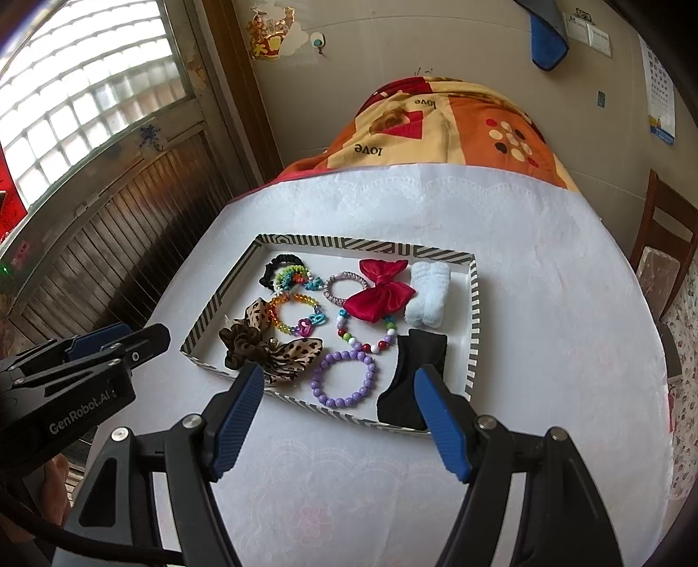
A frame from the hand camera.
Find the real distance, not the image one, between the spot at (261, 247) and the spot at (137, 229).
It comes to 30.0 cm.

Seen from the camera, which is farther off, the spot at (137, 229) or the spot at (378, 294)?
The spot at (137, 229), it's more distant.

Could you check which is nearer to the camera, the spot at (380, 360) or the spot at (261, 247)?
The spot at (380, 360) is the nearer one.

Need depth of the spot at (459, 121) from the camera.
That's 44.9 cm.

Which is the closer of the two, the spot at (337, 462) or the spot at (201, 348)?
The spot at (337, 462) is nearer the lens.

